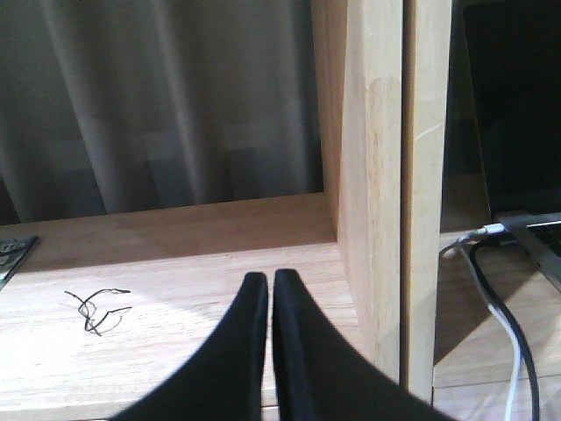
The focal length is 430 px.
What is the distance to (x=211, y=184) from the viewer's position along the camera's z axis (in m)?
0.65

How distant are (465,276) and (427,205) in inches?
6.84

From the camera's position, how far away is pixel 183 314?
377 millimetres

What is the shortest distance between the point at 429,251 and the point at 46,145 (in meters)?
0.57

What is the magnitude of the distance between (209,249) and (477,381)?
0.901ft

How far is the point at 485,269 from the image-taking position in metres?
0.39

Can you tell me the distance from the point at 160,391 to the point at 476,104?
0.47 m

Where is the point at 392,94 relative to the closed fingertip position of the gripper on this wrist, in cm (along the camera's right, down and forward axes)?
(6.0, -7.9, 9.6)

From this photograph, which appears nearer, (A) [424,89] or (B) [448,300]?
(A) [424,89]

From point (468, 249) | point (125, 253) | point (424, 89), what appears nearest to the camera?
point (424, 89)

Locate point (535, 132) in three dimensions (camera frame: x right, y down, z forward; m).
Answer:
(0.270, -0.061, 0.448)

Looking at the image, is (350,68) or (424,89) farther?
(350,68)

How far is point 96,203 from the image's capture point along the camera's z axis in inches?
26.13

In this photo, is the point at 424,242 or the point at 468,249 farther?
the point at 468,249

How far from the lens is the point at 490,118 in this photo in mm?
451

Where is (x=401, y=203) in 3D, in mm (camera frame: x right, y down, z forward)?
(76, 6, 255)

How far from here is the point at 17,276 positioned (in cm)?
47.0

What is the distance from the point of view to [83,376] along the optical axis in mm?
326

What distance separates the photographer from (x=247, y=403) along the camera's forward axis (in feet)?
0.20

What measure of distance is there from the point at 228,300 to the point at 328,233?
0.466 ft

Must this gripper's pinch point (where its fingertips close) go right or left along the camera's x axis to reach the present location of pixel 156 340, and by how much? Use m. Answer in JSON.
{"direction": "left", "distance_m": 0.092}

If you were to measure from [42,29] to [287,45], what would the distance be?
31.6 centimetres

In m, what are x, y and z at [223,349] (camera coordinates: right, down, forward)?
(-0.008, 0.028, 0.079)

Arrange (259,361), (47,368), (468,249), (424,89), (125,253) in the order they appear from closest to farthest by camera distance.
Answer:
(259,361) < (424,89) < (47,368) < (468,249) < (125,253)

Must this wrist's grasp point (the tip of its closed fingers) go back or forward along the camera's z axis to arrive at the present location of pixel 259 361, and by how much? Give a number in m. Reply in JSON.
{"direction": "back", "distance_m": 0.043}

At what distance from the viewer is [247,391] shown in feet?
0.21

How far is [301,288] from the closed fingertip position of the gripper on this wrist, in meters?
0.02
